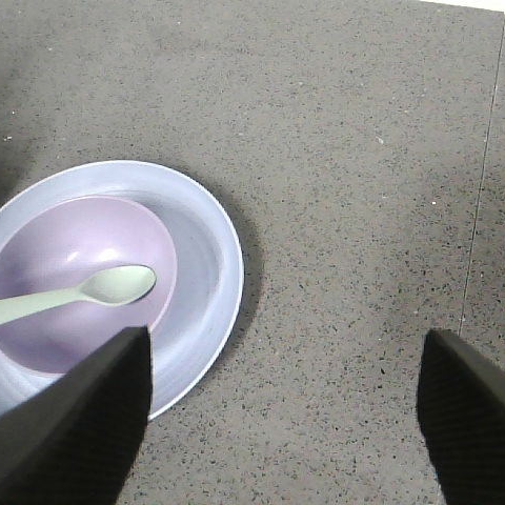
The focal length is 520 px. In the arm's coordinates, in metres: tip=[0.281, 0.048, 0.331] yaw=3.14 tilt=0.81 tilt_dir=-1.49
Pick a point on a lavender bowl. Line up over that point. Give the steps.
Lavender bowl: at (83, 236)
Spot straight below the gripper: (316, 440)
Error right in the image: about -0.180 m
Error up in the image: about 0.148 m
Image right, in the arm's axes = (cos(yaw), sin(yaw)) = (cos(3.14), sin(3.14)) = (-1.000, 0.002)
Image up, in the arm's axes = (-sin(yaw), cos(yaw)) = (-0.002, -1.000)
Move = error right * image right + error up * image up = -0.180 * (-1.000, 0.002) + 0.148 * (-0.002, -1.000) = (0.180, -0.148) m
Target = tip + move = (0.281, 0.048) + (0.180, -0.148) = (0.461, -0.100) m
Length of the move = sqrt(0.180^2 + (-0.148)^2) = 0.233 m
Lined up to begin with (within 0.02 m)? 0.233 >= 0.02, so no
